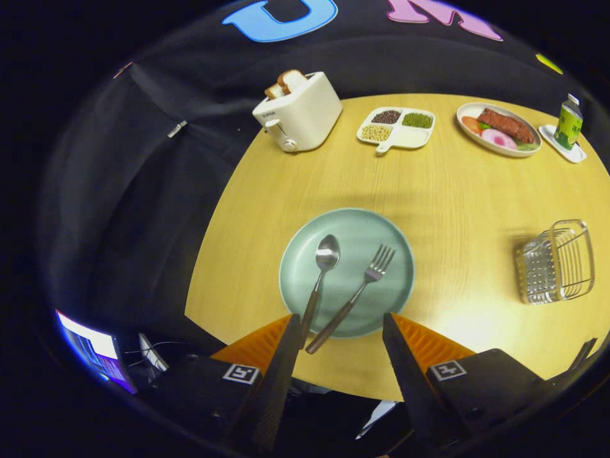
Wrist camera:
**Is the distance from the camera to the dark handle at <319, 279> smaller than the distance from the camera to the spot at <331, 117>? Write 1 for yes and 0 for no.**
1

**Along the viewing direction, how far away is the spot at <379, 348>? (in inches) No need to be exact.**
About 9 inches

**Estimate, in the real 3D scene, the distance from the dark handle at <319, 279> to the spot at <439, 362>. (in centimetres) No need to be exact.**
About 25 centimetres

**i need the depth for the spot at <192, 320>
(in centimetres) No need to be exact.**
About 45 centimetres

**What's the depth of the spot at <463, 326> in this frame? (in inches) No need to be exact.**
About 7 inches

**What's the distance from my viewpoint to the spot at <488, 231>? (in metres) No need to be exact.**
About 0.21 metres

